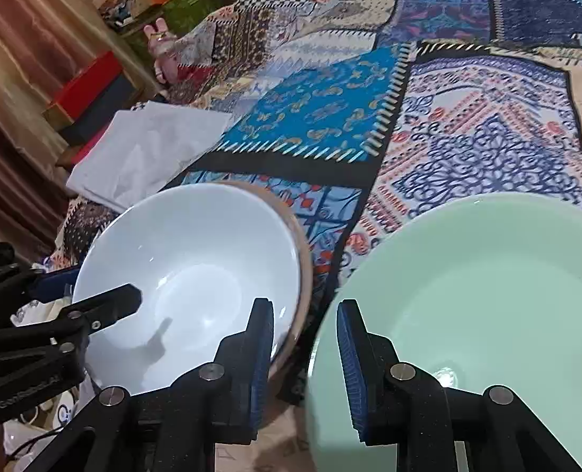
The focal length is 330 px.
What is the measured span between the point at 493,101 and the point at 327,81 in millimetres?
176

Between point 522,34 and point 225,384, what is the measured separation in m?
0.59

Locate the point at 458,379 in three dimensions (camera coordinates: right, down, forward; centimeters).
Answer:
(8.0, 7.0, 13.3)

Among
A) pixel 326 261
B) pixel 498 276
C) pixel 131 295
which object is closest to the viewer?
pixel 498 276

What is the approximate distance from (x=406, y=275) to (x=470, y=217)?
0.05 meters

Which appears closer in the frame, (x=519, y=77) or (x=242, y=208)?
(x=242, y=208)

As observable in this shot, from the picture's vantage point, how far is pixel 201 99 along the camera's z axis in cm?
66.9

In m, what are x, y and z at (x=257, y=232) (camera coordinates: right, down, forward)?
(-0.019, -0.002, 0.184)

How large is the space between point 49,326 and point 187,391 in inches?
4.05

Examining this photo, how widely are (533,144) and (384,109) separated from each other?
0.14m

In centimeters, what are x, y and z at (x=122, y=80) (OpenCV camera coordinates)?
(-56.0, -50.9, 89.2)

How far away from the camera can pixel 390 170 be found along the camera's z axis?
0.23 meters

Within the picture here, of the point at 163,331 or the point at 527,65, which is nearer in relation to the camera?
the point at 163,331

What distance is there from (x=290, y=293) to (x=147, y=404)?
0.10 metres

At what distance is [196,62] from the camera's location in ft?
2.79

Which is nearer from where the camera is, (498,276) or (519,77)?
(498,276)

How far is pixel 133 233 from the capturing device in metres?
0.21

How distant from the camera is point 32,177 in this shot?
4.051 feet

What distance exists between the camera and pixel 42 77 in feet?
3.62

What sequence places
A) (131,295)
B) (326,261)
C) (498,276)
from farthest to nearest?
(326,261)
(131,295)
(498,276)

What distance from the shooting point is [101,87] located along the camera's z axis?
832mm

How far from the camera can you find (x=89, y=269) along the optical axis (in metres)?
0.19

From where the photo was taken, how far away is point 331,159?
26.0 centimetres
